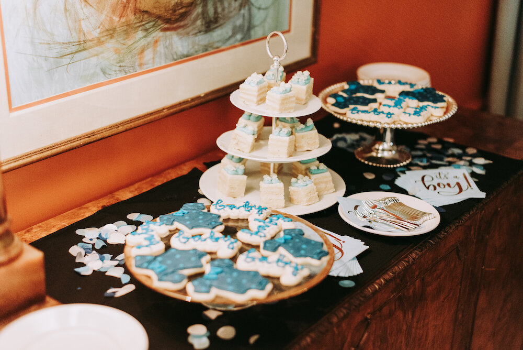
Input: Is it the beaded edge cake stand near (386, 133) or the decorated sugar cookie near (228, 284) that's larger? Tell me briefly.
Output: The beaded edge cake stand is bigger.
Input: How far off is the silver fork near (381, 218) from whoever took this picture? Answer in feet. Roughly is fine. Tell me briefly.
Output: It's 5 feet away.
Input: is the three-tier dessert stand near (269, 159) thinner than 0.37 feet across
Output: No
Input: Can you tell me whether the white paper napkin near (440, 186) or the white ceramic plate near (255, 193) is the bigger object? Tell me briefly.
Output: It's the white ceramic plate.
Input: Checking: how far is the white paper napkin near (440, 186) from the decorated sugar cookie near (228, 284)? Answer in feet. Roughly is fine. Tell me briefly.
Output: The distance is about 2 feet.
